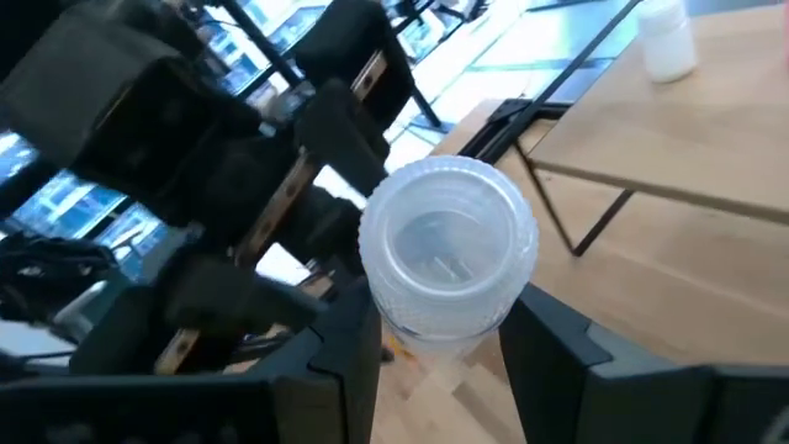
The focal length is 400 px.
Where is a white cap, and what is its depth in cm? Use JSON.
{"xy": [448, 230], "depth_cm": 7.6}
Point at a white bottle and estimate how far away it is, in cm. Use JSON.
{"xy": [663, 26], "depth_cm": 28.9}
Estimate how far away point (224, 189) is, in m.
0.153
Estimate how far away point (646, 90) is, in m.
0.338
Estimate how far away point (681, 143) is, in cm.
27.7
